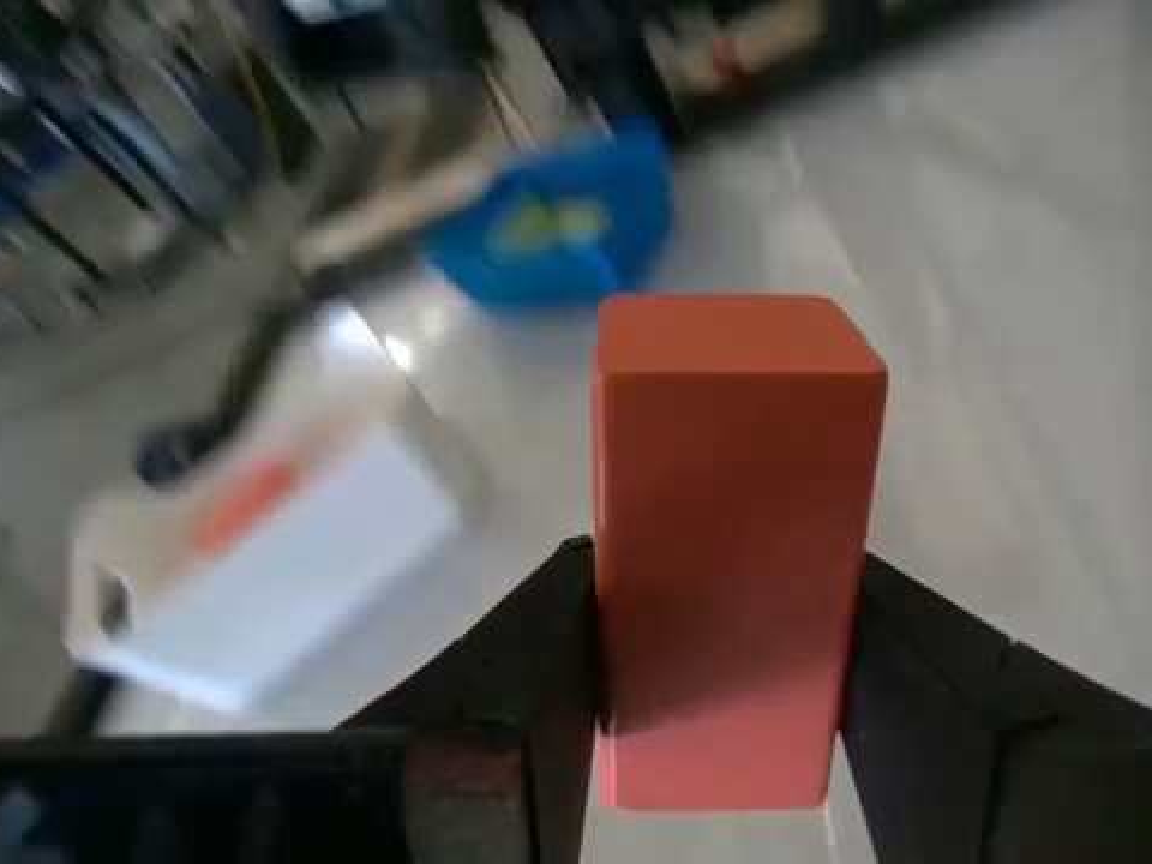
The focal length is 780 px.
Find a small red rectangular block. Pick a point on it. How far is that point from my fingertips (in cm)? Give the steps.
Where the fingertips would meet: at (715, 574), depth ≈ 11.0 cm
Small red rectangular block: at (726, 541), depth ≈ 8.2 cm
Forward = object depth − fingertip depth = 8.2 − 11.0 = -2.8 cm
Right of the fingertips ≈ -0.1 cm
Down from the fingertips ≈ -0.8 cm
Total distance = √(forward² + right² + down²) = √((-2.8)² + (-0.1)² + (-0.8)²) = 2.9 cm
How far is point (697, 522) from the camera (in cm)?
8.1
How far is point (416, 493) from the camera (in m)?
0.392
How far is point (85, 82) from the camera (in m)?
3.405
